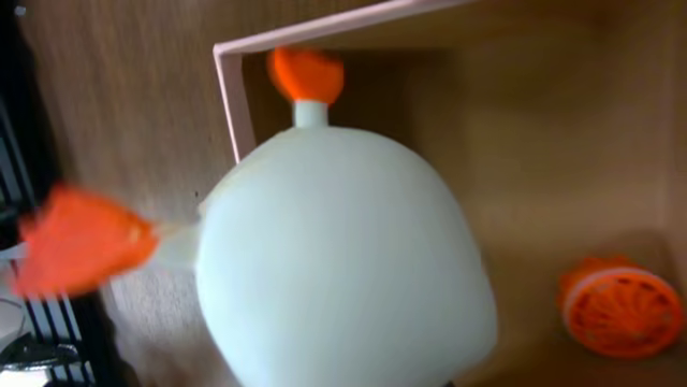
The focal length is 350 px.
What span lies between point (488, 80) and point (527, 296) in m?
0.132

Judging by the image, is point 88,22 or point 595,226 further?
point 88,22

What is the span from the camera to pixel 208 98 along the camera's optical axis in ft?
0.774

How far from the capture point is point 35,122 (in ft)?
0.910

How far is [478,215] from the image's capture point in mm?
210

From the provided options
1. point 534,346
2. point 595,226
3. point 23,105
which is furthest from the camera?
point 23,105

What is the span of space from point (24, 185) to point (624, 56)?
416 millimetres

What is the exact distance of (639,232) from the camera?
0.627 feet

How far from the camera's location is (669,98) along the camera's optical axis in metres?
0.174

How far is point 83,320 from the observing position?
30.9cm

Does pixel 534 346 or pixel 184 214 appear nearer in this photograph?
pixel 534 346

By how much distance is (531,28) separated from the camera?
179mm

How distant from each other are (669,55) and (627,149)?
0.048m

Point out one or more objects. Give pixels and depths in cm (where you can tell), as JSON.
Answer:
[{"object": "white plush toy", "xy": [344, 258]}, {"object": "orange disc", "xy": [622, 313], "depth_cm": 18.0}]

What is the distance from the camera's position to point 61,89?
0.866 ft

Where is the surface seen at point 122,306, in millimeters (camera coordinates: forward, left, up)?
(309, 194, -102)

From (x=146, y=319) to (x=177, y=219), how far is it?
10.9 cm

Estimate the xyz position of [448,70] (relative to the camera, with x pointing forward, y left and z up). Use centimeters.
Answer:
(19.5, -6.1, 6.8)
